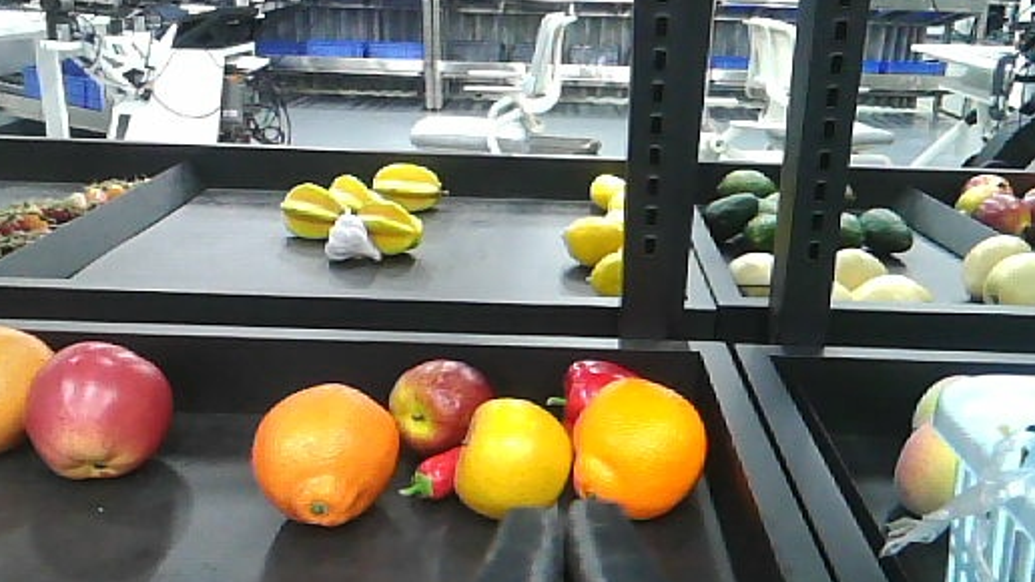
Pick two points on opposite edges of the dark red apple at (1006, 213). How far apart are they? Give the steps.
Real size: about 6.4 cm
Edges: (984, 202), (1028, 224)
Size in the image = sqrt((1028 - 984)^2 + (224 - 202)^2) = 49 px
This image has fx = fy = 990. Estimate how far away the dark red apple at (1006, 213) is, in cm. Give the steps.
Distance from the camera = focal length * real size / size in the image = 990 * 6.4 / 49 = 129.3 cm
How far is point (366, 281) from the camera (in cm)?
116.7
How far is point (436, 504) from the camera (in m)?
0.699
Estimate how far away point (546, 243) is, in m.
1.347
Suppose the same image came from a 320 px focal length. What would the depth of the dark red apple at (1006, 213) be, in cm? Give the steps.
Distance from the camera = focal length * real size / size in the image = 320 * 6.4 / 49 = 41.8 cm
